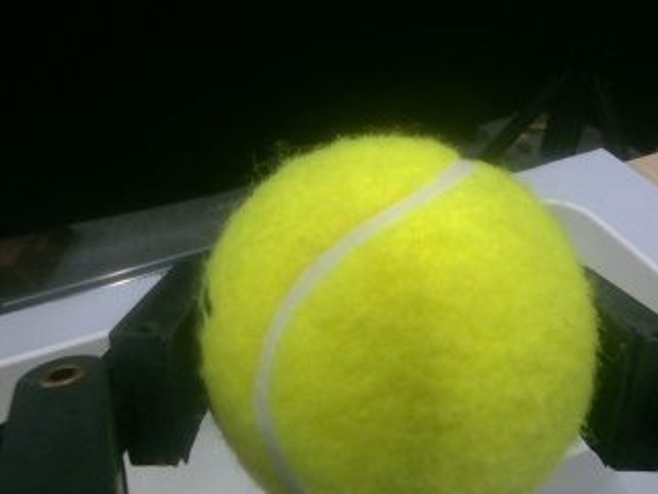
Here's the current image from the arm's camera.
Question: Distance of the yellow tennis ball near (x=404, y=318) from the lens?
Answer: It's roughly 5.7 cm from the lens.

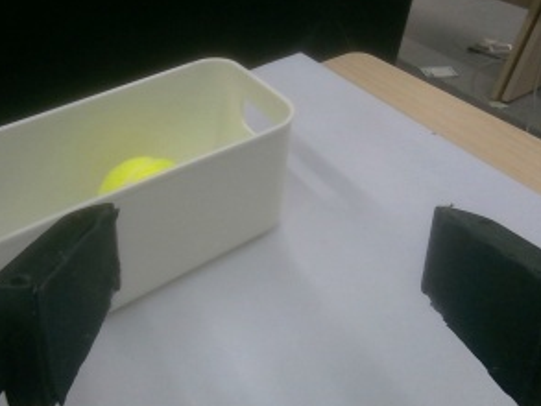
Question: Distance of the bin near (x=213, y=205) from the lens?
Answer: It's roughly 23.2 cm from the lens.

